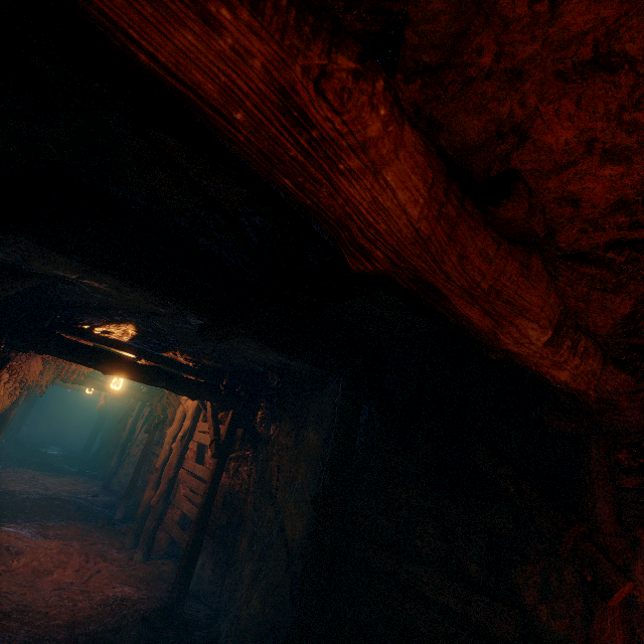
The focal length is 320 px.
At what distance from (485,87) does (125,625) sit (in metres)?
7.83

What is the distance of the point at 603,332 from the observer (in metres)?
2.10

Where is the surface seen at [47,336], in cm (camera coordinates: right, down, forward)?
(-427, 23, 501)

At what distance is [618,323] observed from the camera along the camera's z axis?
6.78ft

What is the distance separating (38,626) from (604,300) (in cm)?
796

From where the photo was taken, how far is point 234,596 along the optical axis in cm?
550

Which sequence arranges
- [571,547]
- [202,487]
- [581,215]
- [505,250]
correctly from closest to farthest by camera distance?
[505,250] → [581,215] → [571,547] → [202,487]

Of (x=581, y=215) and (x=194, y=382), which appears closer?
(x=581, y=215)

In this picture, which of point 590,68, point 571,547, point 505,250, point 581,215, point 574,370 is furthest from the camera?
point 571,547

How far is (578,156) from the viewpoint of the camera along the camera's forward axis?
142 centimetres

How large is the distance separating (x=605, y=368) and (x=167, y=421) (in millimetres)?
11319

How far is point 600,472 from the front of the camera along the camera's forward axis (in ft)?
7.32

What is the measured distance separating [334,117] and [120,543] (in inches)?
455

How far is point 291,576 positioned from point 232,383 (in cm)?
372

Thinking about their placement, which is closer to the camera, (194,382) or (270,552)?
(270,552)

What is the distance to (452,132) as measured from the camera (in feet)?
4.83

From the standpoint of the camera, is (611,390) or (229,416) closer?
(611,390)

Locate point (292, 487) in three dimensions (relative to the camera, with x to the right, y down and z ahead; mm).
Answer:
(-493, 2749, 5348)

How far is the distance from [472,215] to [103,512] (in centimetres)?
1405

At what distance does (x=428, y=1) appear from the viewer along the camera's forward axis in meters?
1.08

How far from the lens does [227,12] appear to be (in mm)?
563

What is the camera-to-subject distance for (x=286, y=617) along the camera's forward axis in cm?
448

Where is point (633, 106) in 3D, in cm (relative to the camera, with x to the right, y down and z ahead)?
(119, -83, 123)
